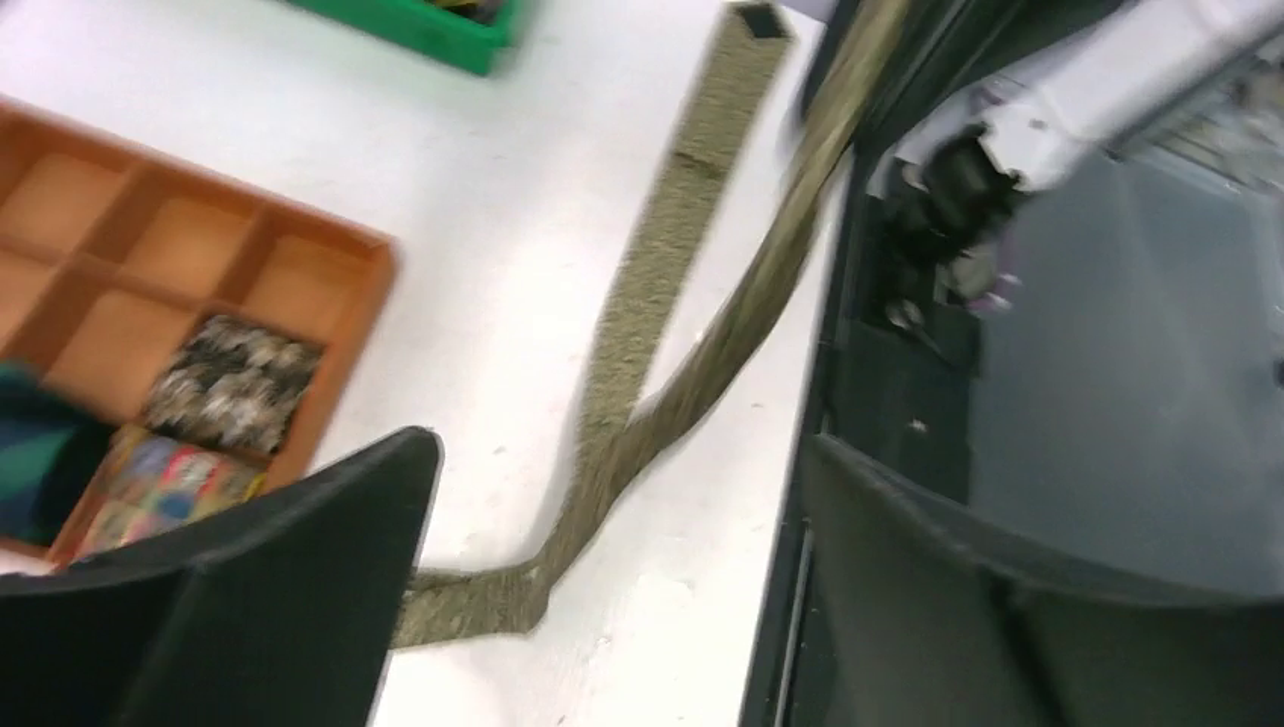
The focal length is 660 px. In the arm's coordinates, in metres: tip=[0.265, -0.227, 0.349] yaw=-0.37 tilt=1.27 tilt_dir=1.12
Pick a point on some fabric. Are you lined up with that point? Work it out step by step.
Fabric: at (233, 382)
Spot straight below the gripper: (513, 567)
Gap right in the picture ≈ -0.178 m
Gap up in the picture ≈ 0.094 m
Picture right, in the arm's axes = (cos(yaw), sin(yaw)) = (cos(-0.37), sin(-0.37)) = (0.932, -0.362)
Picture up, in the arm's axes = (-sin(yaw), cos(yaw)) = (0.362, 0.932)
Move = gap right * picture right + gap up * picture up = -0.178 * (0.932, -0.362) + 0.094 * (0.362, 0.932) = (-0.132, 0.152) m
Goal = tip + move = (0.265, -0.227) + (-0.132, 0.152) = (0.133, -0.075) m
Distance to move = sqrt((-0.132)^2 + 0.152^2) = 0.201 m
Lined up (within 0.02 m)? 0.201 >= 0.02, so no
